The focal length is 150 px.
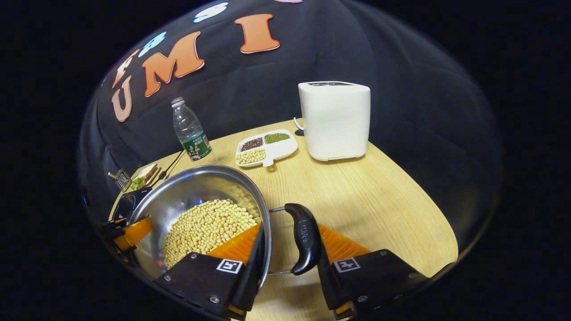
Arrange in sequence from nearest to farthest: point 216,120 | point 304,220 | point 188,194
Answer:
point 304,220, point 188,194, point 216,120

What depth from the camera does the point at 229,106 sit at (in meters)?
0.516

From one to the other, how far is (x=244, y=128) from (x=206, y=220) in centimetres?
49.4

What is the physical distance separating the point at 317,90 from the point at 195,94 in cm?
53.3

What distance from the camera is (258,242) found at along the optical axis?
9.9 cm

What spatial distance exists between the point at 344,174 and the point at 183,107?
1.165ft

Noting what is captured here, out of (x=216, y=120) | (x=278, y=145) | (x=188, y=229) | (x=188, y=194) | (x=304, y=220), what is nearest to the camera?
(x=304, y=220)

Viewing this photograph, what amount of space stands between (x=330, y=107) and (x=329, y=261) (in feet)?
0.736

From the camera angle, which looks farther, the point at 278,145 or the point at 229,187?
the point at 278,145

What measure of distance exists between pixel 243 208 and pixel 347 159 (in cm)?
22.0

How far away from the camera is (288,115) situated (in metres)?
0.578

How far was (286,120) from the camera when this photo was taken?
58.9cm

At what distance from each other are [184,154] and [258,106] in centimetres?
38.5

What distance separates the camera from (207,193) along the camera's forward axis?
216 mm

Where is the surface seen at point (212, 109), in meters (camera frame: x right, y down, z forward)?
(-0.314, -0.265, 0.508)

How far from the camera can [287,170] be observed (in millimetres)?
279

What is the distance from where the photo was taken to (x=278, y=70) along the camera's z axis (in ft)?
1.475

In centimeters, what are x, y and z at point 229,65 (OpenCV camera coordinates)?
(-22.2, -44.4, 39.8)

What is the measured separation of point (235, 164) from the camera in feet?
1.110

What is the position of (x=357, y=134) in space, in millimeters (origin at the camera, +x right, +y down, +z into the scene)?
(127, -60, 225)

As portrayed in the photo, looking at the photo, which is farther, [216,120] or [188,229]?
[216,120]

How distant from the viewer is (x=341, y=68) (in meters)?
0.448
